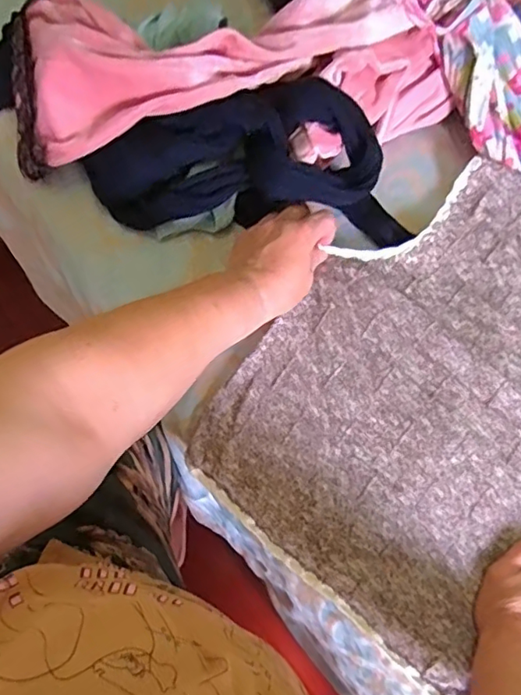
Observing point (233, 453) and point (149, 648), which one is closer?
point (149, 648)

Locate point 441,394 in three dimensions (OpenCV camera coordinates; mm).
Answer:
(173, 51, 519)

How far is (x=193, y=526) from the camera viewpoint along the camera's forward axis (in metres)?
1.028

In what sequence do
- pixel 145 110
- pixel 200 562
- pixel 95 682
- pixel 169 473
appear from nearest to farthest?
pixel 95 682
pixel 145 110
pixel 169 473
pixel 200 562

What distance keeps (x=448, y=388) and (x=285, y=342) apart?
165 millimetres

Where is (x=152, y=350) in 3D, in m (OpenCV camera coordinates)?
(-0.079, 0.006, 0.391)

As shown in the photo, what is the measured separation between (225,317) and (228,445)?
14.0 cm

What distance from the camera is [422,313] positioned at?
0.542 meters

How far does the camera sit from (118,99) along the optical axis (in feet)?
1.848

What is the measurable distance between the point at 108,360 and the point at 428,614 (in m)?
0.355

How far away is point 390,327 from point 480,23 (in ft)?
0.981

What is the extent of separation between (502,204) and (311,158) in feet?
0.700

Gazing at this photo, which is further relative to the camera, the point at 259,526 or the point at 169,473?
the point at 169,473

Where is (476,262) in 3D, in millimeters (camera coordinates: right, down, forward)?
(221, -79, 581)

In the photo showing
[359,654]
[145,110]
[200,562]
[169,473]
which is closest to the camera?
[359,654]

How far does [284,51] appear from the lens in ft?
1.789

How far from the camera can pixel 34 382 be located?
319 mm

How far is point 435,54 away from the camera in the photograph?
0.613 metres

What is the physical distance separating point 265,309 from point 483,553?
12.00 inches

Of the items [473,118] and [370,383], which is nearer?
[370,383]

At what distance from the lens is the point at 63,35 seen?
564 mm

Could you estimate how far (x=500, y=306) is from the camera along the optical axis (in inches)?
22.07

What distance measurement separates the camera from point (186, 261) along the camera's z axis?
605 millimetres
